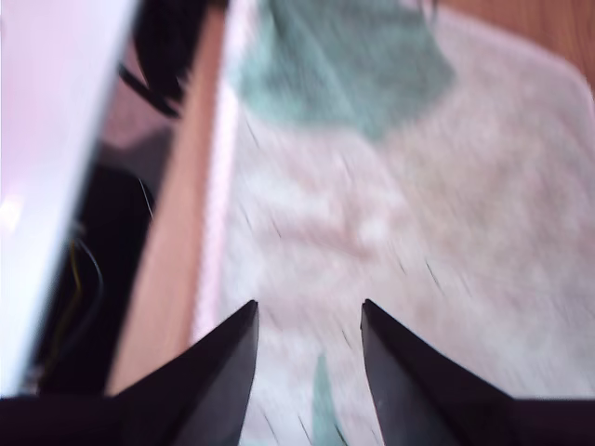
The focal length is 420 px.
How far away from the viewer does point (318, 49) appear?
235 millimetres

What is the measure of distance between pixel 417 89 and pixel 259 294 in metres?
0.158

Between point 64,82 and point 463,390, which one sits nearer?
point 463,390

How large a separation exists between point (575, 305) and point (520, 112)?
0.419ft

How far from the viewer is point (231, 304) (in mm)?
184

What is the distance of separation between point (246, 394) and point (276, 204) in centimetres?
10.6

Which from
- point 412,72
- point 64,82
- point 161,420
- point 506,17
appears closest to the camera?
point 161,420

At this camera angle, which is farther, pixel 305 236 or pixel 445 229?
pixel 445 229

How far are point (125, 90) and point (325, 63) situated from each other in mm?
107

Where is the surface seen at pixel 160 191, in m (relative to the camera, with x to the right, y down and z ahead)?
(-0.063, -0.015, 0.186)

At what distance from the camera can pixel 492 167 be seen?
260 mm

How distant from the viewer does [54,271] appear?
0.547 ft

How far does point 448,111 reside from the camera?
25.9cm

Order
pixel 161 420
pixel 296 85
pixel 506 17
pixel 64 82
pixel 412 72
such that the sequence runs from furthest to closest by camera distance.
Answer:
pixel 506 17
pixel 412 72
pixel 296 85
pixel 64 82
pixel 161 420

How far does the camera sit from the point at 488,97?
0.902 feet

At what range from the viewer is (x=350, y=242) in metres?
0.213

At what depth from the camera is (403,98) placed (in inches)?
9.82

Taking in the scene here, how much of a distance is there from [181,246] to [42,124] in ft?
0.247

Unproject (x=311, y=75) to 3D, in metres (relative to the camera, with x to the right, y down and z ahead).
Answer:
(0.004, -0.082, 0.230)

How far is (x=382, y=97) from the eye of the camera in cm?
24.4

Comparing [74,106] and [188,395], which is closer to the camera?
[188,395]

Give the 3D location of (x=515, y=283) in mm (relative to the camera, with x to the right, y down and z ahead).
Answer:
(122, 34, 243)

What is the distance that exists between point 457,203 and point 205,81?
0.153 m
